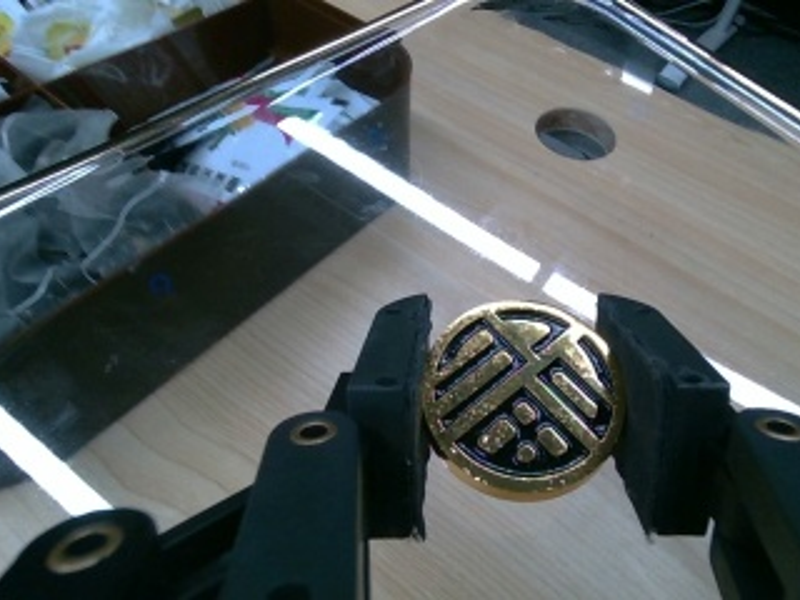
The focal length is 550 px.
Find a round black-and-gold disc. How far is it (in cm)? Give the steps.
Position in the image: (523, 413)
Edge pixels: (523, 303), (523, 498)
Size in pixels = 498 - 303 = 195 px
True size ~ 3.1 cm
Depth = focal length * true size / size in pixels = 550 * 3.1 / 195 = 8.7 cm
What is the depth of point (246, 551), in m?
0.050
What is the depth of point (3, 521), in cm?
18.4
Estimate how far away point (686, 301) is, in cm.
26.7
